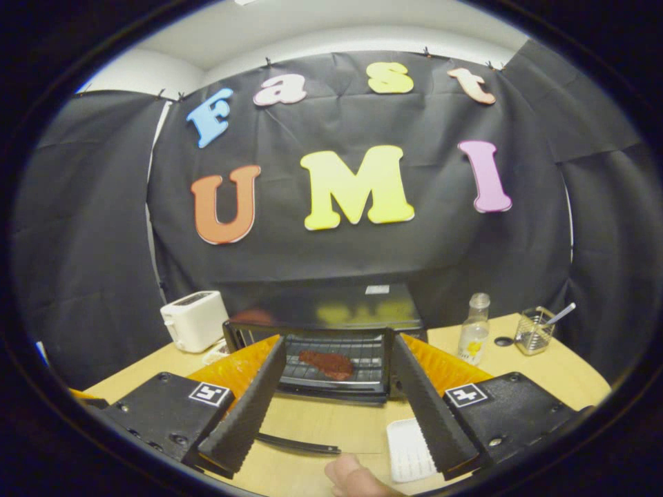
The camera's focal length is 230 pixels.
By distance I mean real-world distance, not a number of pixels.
The direct distance between pixel (487,153) and pixel (456,198) works out to 11 inches.
The range from the camera to pixel (264,109) is 28 inches.
As for pixel (406,306) and pixel (389,168), the farther away is pixel (389,168).
The depth at pixel (487,153) is 25 inches.
The picture puts pixel (409,332) at a depth of 11 inches.
The z-distance from the camera to pixel (209,220) is 30 inches.
Pixel (456,198) lies at roughly 26 inches from the camera.
